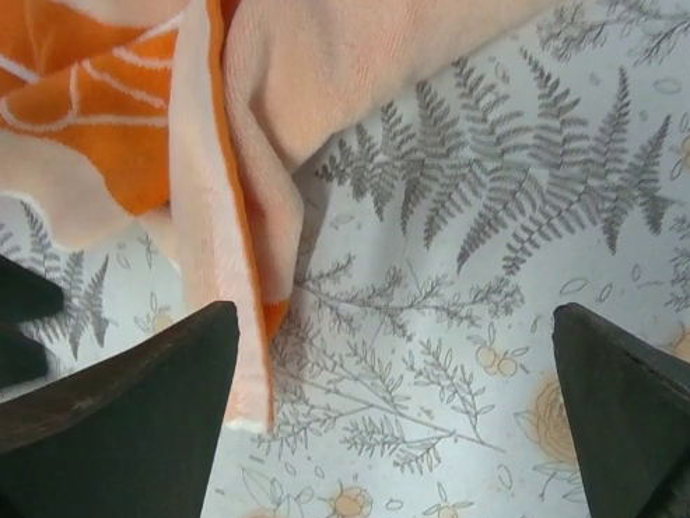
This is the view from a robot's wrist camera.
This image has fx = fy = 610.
Depth check: is the spot at column 616, row 9 in front of the spot at column 329, row 431 from the camera's point of view? (Y/N)
Answer:
Y
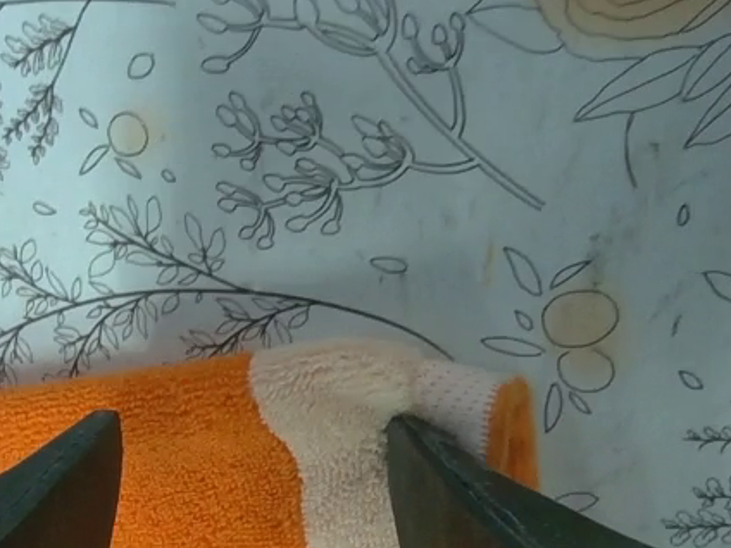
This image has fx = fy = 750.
Depth check: is the spot at column 157, row 343 in front of the spot at column 519, row 531 from the camera's point of view? (Y/N)
Answer:
N
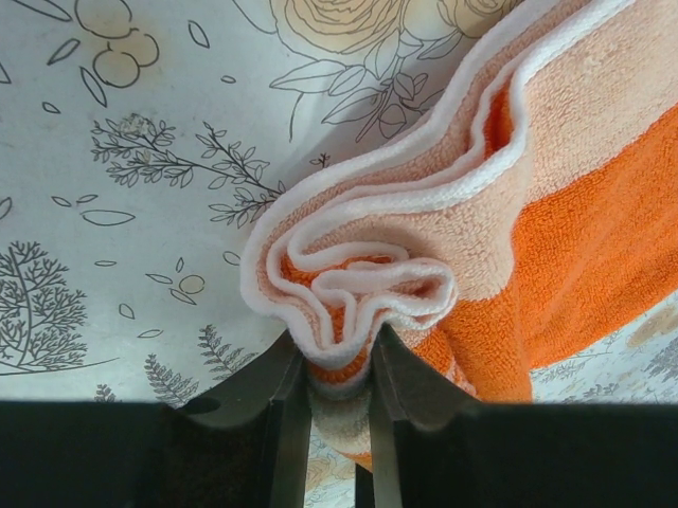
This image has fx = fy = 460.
Depth check: is the spot at column 593, row 361 in front of the spot at column 161, row 386 from the camera's point of view? (Y/N)
Answer:
N
